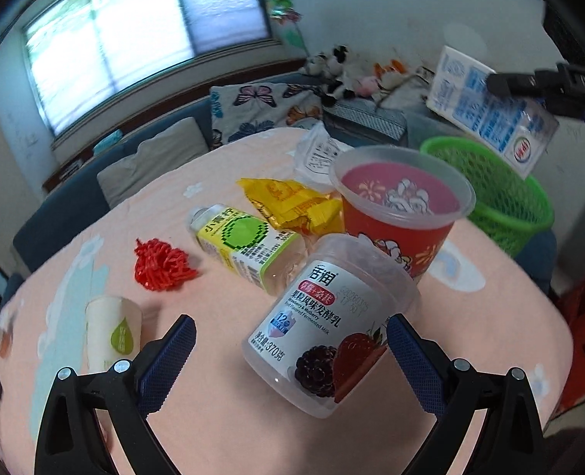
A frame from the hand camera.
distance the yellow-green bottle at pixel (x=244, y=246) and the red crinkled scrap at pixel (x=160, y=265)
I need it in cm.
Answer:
9.4 centimetres
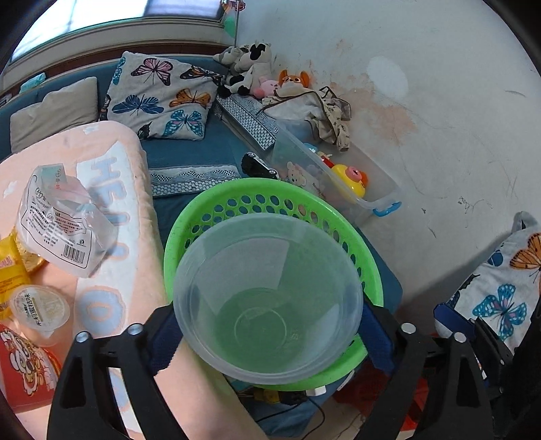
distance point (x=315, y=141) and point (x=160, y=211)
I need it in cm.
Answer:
64.2 centimetres
